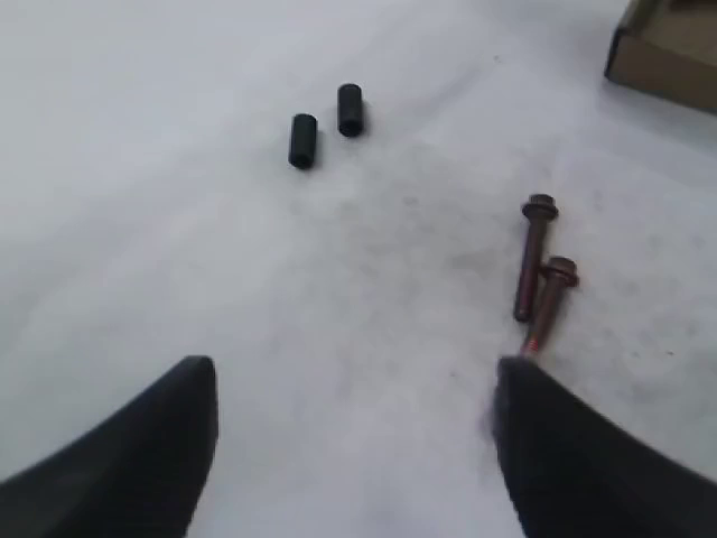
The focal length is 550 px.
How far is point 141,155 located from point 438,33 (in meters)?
0.24

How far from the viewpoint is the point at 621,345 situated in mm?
283

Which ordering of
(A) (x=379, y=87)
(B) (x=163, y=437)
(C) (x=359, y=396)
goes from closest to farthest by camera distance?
(B) (x=163, y=437) → (C) (x=359, y=396) → (A) (x=379, y=87)

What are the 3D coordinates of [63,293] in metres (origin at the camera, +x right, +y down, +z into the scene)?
(-0.186, 0.031, 0.347)

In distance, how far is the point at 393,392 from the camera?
0.29m

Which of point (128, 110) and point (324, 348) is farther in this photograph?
point (128, 110)

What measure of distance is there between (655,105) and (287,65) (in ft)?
0.85

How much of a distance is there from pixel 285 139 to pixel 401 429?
8.32 inches

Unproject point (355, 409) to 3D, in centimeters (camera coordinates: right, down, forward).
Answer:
(-0.2, 8.6, 28.5)

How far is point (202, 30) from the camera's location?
0.46m

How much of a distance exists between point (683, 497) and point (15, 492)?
0.08 metres

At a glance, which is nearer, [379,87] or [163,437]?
[163,437]

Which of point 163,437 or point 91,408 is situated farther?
point 91,408

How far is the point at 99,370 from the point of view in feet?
1.04

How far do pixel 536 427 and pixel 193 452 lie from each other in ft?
0.20

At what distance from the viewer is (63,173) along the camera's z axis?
1.302 feet

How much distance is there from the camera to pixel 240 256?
34.1cm

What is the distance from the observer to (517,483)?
107 millimetres

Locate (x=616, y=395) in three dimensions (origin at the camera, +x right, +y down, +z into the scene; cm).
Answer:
(12.7, 7.4, 27.1)

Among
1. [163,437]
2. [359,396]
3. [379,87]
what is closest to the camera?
[163,437]

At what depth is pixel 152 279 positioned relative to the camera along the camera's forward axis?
0.34 meters

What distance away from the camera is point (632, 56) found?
0.35m

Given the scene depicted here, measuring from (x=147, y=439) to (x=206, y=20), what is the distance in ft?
1.46
